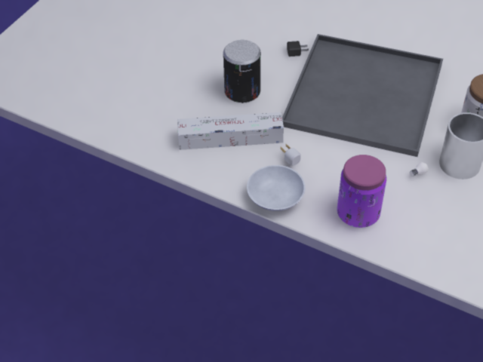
- Distance between the bowl seen at column 275, row 188 and the bulb seen at column 419, row 170 please
No need to be exact.
- 0.3 metres
- What's the depth to the box seen at column 230, row 130? No need to be exact.
- 1.6 metres
- whats closer to the camera the point at column 330, row 59 or the bowl seen at column 275, row 188
- the bowl seen at column 275, row 188
- What distance is the point at column 1, row 320 from the camera at? No need to be exact.
- 2.4 metres
- Estimate how far from the lens the tray seen at column 364, row 94 is. No need to be exact.
- 1.7 metres
- Give me the range from the camera to the point at column 367, row 50. No need to be exact.
- 1.8 metres
